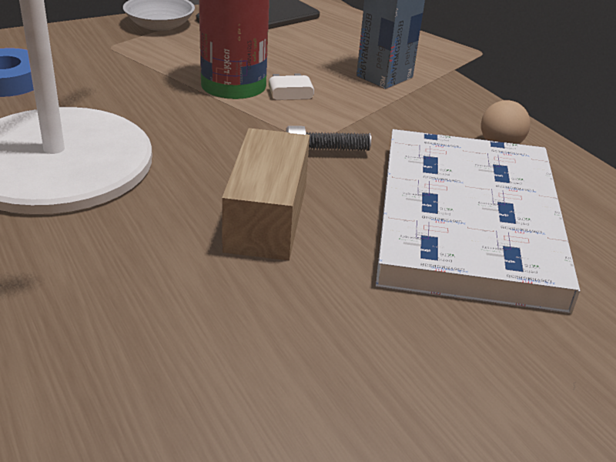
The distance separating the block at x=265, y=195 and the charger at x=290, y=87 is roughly 0.245 m.
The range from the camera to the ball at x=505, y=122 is 0.659 m.
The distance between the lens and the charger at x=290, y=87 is 0.733 m.
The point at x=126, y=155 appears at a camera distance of 0.610 m.
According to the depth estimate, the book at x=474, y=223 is 0.550 m from the camera.
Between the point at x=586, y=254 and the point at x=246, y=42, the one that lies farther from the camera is the point at x=246, y=42.
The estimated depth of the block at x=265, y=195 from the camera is 0.516 m.
